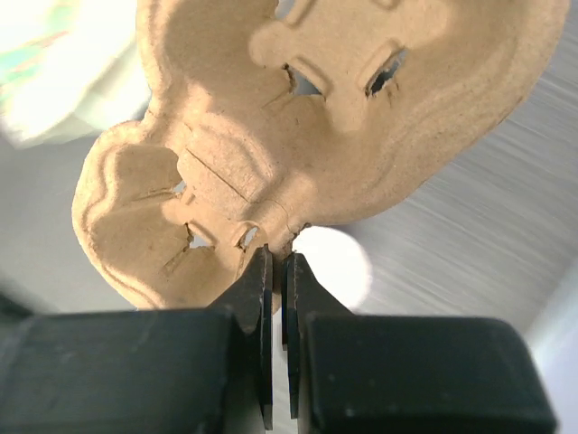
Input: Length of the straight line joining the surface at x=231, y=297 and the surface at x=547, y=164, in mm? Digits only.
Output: 422
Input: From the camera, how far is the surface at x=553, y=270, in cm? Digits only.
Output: 39.0
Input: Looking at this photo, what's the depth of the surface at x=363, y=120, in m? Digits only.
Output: 0.127
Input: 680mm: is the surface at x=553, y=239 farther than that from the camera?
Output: Nope
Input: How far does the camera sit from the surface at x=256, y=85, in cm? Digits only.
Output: 12.8
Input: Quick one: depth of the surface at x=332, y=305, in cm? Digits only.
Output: 8.8
